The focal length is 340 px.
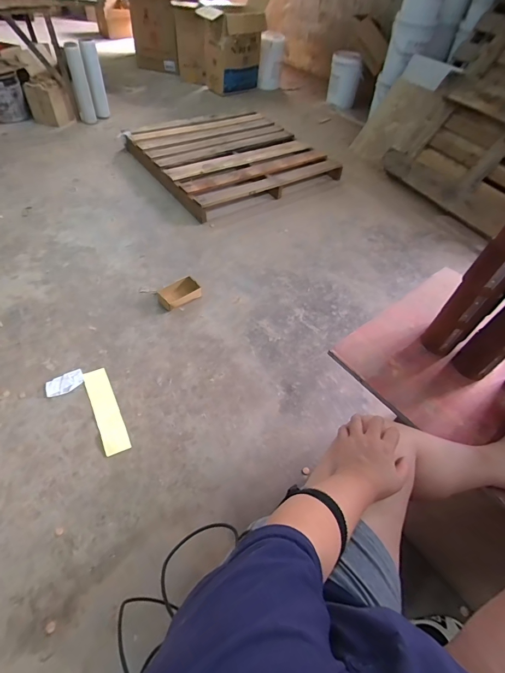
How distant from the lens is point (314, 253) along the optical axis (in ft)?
5.742

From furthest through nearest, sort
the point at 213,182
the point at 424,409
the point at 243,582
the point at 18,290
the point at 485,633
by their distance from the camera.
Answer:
the point at 213,182, the point at 18,290, the point at 424,409, the point at 485,633, the point at 243,582

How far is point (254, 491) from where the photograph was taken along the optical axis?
1016 mm

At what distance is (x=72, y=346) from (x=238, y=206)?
1.139 meters

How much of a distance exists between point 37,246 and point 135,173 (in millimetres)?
781

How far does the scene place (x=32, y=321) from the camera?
133.9 centimetres

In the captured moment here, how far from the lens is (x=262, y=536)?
0.890 ft

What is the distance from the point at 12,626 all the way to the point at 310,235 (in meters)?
1.822

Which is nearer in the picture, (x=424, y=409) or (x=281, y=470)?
(x=424, y=409)

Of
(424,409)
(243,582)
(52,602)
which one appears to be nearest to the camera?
(243,582)

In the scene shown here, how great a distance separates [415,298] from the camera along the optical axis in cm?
93.1

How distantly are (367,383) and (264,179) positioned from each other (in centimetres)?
162.7

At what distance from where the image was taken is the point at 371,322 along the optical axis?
88.2 centimetres

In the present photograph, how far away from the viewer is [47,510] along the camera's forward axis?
3.121ft

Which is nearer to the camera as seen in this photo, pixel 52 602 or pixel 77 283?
pixel 52 602

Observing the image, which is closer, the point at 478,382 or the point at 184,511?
the point at 478,382

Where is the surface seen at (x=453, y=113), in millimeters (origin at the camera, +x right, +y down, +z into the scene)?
(1171, -1301, 1992)

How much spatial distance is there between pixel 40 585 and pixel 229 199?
1764mm

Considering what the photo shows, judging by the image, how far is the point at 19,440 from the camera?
1.067 meters

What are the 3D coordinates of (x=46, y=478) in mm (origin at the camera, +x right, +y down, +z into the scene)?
(-608, 418, 1008)

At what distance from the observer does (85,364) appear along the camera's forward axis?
1.246 metres

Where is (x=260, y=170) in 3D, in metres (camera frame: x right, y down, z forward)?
(0.048, -1.003, 2.067)

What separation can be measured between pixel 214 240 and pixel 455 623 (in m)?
1.697
